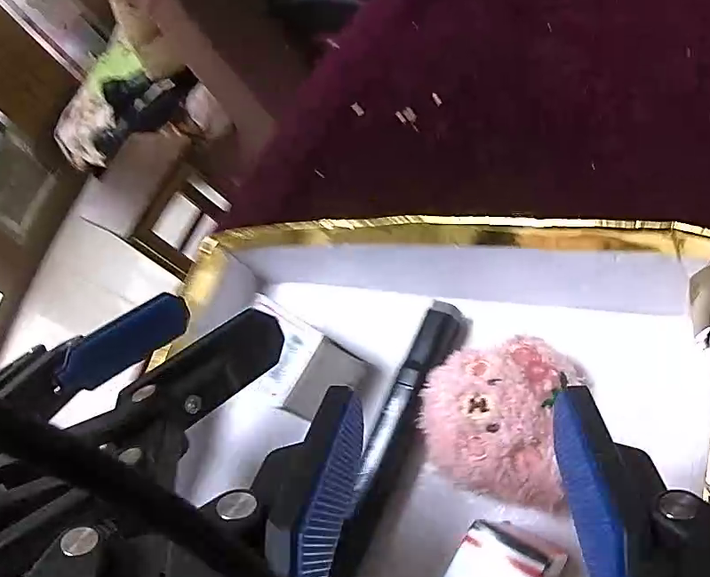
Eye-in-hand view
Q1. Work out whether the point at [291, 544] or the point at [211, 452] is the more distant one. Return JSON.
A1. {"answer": "point at [211, 452]"}

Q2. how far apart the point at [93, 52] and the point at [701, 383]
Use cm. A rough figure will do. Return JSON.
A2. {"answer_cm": 326}

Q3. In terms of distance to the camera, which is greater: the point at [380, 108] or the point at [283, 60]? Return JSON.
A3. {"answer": "point at [283, 60]"}

